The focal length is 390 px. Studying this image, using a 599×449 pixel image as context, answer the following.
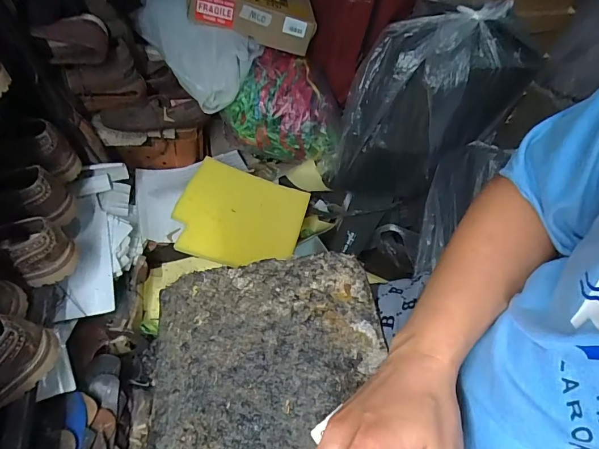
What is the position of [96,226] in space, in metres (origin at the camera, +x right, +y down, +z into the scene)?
(-0.413, 0.004, 0.783)

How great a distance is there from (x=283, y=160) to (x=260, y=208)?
16.2 cm

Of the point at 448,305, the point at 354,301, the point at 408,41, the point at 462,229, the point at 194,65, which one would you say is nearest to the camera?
the point at 448,305

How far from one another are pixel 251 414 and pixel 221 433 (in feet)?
0.107

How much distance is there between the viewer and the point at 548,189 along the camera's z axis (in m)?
0.296

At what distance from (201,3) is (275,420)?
2.396 ft

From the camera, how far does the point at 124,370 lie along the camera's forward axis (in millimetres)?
812

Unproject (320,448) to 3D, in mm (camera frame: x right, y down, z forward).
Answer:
(14, 144, 247)

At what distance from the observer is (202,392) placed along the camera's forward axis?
15.49 inches

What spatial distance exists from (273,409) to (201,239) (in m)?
0.499

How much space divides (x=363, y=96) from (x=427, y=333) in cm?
58.0

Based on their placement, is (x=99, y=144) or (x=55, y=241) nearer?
(x=55, y=241)

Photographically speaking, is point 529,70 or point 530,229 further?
point 529,70

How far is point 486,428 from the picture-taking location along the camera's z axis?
0.870 ft

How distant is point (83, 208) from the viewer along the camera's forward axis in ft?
2.589

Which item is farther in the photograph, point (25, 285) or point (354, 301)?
point (25, 285)

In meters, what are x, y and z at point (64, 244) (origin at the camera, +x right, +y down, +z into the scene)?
(-0.379, 0.033, 0.624)

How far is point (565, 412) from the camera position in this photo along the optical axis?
0.731 feet

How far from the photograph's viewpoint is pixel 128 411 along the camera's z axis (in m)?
0.771

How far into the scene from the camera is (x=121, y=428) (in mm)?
728

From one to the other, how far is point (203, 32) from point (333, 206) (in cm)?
47.9

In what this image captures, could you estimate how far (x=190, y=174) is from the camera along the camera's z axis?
3.192ft

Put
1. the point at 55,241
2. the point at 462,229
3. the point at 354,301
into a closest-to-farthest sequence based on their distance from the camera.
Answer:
the point at 462,229 → the point at 354,301 → the point at 55,241
